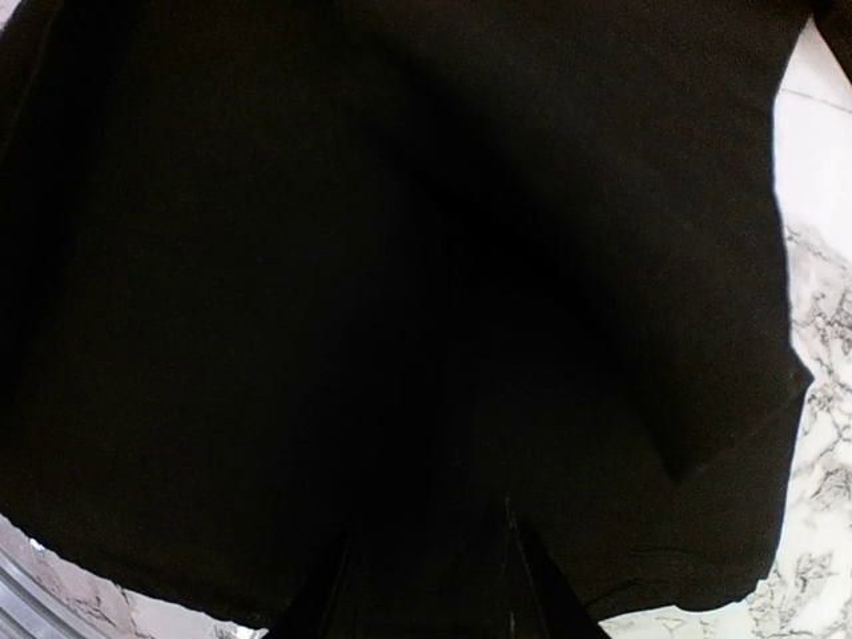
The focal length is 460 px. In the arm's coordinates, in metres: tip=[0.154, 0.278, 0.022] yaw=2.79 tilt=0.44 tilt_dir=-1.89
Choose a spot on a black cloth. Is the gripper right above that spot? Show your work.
Black cloth: at (392, 265)
Where the gripper would land: (420, 544)
Gap right in the image ~ -0.005 m
Gap up in the image ~ 0.062 m
Image right, in the arm's axes = (cos(yaw), sin(yaw)) = (cos(2.79), sin(2.79)) = (-0.939, 0.344)
Image up, in the arm's axes = (-sin(yaw), cos(yaw)) = (-0.344, -0.939)
Move = gap right * image right + gap up * image up = -0.005 * (-0.939, 0.344) + 0.062 * (-0.344, -0.939) = (-0.017, -0.060) m
Target = tip + move = (0.154, 0.278) + (-0.017, -0.060) = (0.137, 0.218) m
Distance to move = sqrt((-0.017)**2 + (-0.060)**2) = 0.062 m
Lined up (within 0.02 m)? 0.062 >= 0.02, so no
